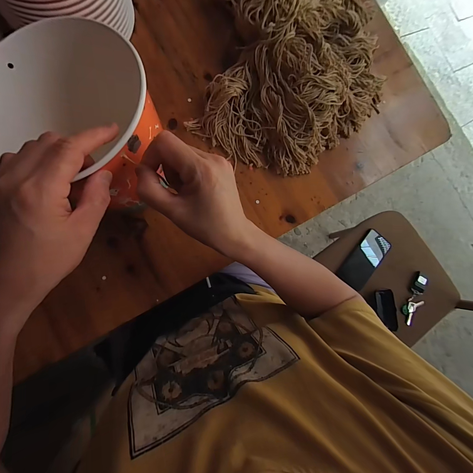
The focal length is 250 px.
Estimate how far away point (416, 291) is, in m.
0.692
